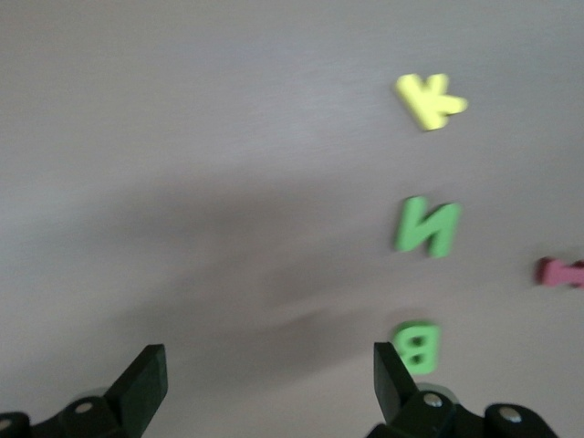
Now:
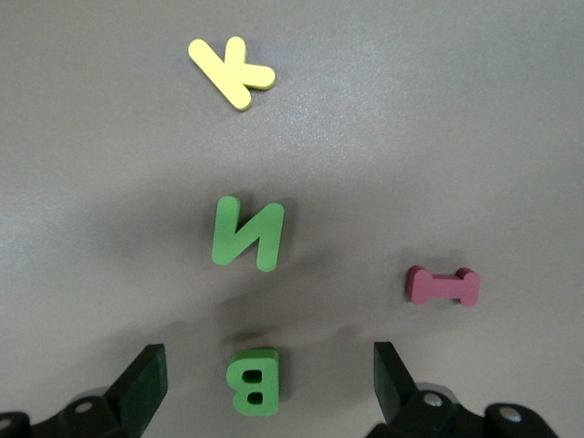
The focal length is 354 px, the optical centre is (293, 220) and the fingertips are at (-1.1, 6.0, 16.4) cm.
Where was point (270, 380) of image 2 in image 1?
[433, 344]
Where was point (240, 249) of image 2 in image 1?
[421, 238]
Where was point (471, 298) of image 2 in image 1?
out of view
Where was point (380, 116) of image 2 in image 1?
[542, 138]
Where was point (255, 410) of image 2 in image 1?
[415, 368]
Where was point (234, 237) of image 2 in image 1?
[417, 229]
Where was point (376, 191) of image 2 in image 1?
[527, 197]
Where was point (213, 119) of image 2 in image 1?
[405, 136]
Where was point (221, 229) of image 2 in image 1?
[407, 222]
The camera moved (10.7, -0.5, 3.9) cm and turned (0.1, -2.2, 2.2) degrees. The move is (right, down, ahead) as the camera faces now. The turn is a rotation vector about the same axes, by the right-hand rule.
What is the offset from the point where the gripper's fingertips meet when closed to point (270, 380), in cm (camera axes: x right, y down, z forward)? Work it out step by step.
Match in image 1: (433, 344)
Lens distortion: small
With the camera's turn undone = (433, 344) rotated by (-0.1, 2.2, -2.2) degrees = (454, 341)
Shift in x = 454 - 270 = 184 px
Pixels from centre = 454 - 293 = 161 px
Depth = (focal length * move right - pixels from centre * move ahead) / shift = (354 * 10.7 - 161 * 3.9) / 184 = (3787.8 - 627.9) / 184 = 3159.9 / 184 = 17.2 cm
Right of the camera = (x - centre x) * depth / focal length = (270 - 293) * 17.2 / 354 = -1.1 cm
Down from the camera = (y - centre y) * depth / focal length = (380 - 220) * 17.2 / 354 = 7.8 cm
Offset = (right, down, depth) - fingertips = (-1.1, 7.8, 17.2) - (-1.1, 6.0, 16.4) = (0.0, 1.8, 0.8) cm
Between the fingers? no
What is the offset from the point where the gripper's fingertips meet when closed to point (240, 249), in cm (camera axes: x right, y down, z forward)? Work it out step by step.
Match in image 1: (421, 238)
Lens distortion: small
With the camera's turn undone = (421, 238) rotated by (-0.1, 2.2, -2.2) degrees = (437, 234)
Shift in x = 437 - 240 = 197 px
Pixels from centre = 437 - 293 = 144 px
Depth = (focal length * move right - pixels from centre * move ahead) / shift = (354 * 10.7 - 144 * 3.9) / 197 = (3787.8 - 561.6) / 197 = 3226.2 / 197 = 16.4 cm
Right of the camera = (x - centre x) * depth / focal length = (240 - 293) * 16.4 / 354 = -2.5 cm
Down from the camera = (y - centre y) * depth / focal length = (249 - 220) * 16.4 / 354 = 1.3 cm
Offset = (right, down, depth) - fingertips = (-2.5, 1.3, 16.4) - (-1.1, 6.0, 16.4) = (-1.4, -4.7, 0.0) cm
Between the fingers? no
